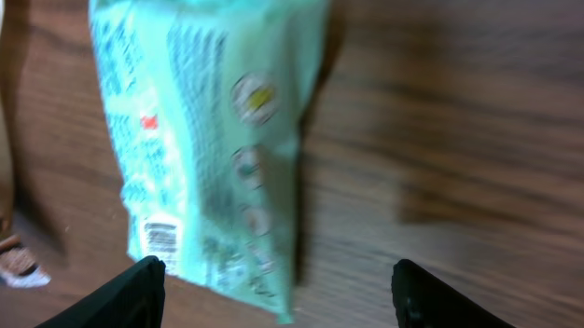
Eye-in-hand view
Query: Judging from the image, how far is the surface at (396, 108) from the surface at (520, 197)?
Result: Best guess: 4.8 cm.
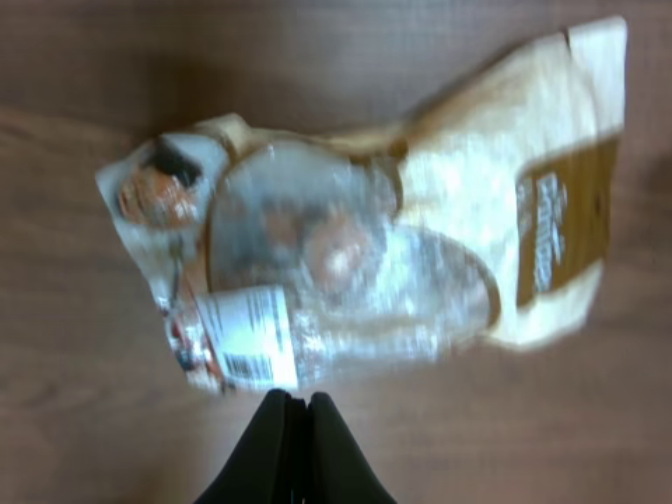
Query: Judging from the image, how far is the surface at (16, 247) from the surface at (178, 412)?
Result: Best guess: 13.5 cm.
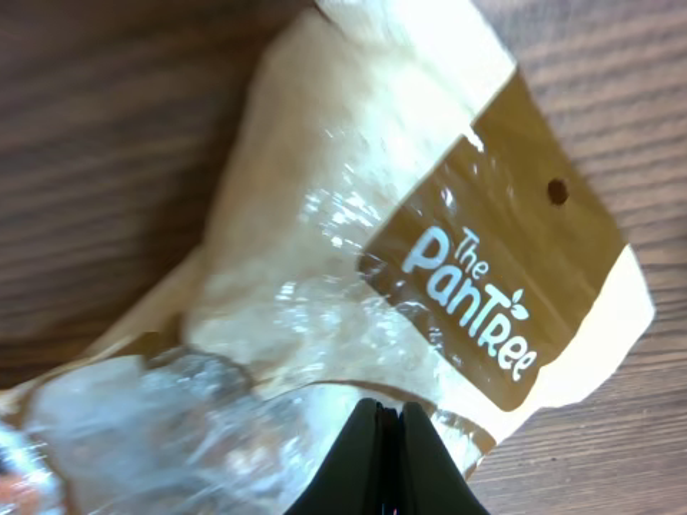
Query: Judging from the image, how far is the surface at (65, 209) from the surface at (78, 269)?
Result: Best guess: 1.9 cm.
